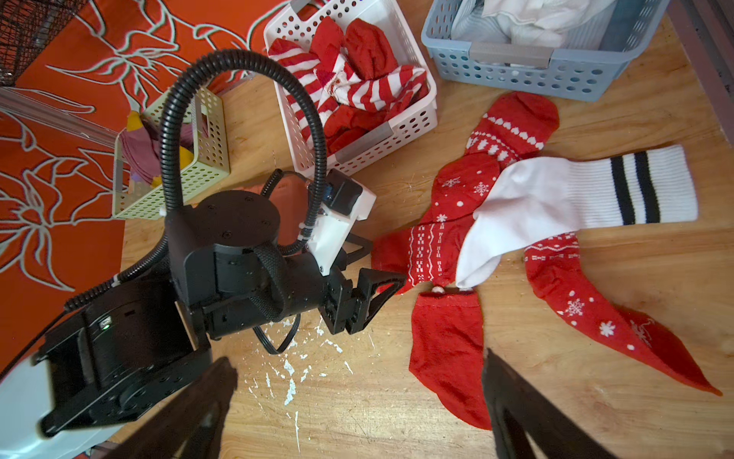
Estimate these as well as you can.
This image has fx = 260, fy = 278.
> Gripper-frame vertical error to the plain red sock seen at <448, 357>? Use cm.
18.3 down
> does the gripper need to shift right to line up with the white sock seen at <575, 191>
yes
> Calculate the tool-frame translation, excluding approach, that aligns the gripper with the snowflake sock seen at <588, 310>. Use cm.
20.9 right and 8.3 down
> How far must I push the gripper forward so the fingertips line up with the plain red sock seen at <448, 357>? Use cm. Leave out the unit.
14.7
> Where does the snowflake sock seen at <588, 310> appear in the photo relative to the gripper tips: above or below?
above
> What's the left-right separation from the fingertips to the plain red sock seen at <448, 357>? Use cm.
10.6 right
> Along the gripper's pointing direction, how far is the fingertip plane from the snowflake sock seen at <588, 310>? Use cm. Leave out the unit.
11.7
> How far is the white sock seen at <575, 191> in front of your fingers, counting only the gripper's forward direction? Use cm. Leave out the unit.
20.6
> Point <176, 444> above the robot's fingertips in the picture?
no
